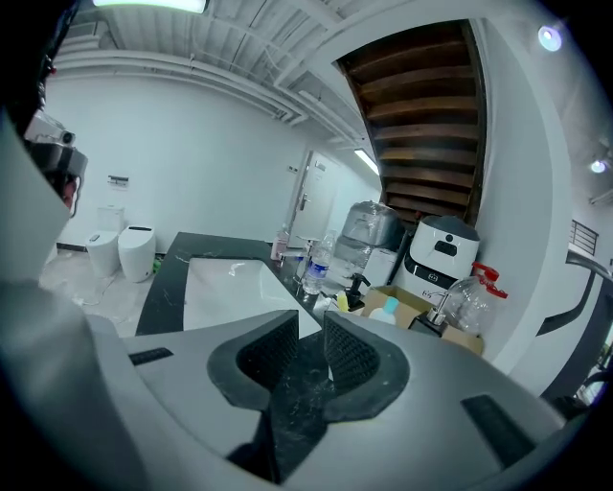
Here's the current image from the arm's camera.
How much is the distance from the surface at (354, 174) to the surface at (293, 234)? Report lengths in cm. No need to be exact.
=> I get 214 centimeters.
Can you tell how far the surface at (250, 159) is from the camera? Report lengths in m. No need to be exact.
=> It's about 1.96 meters away.
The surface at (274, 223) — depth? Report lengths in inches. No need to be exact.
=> The camera is 101 inches from the surface at (274, 223).
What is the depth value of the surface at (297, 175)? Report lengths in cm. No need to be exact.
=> It's about 248 centimeters away.
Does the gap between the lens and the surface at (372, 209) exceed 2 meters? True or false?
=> False.
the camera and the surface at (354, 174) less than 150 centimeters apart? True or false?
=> False.
